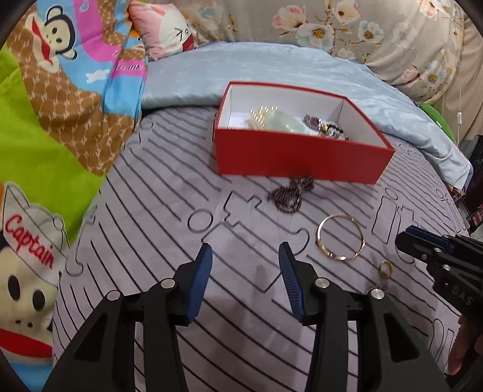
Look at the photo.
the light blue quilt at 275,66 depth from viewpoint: 51 cm
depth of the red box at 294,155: 20 cm
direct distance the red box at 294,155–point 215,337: 19 cm
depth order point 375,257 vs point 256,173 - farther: point 256,173
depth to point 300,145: 19 cm
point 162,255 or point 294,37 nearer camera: point 162,255
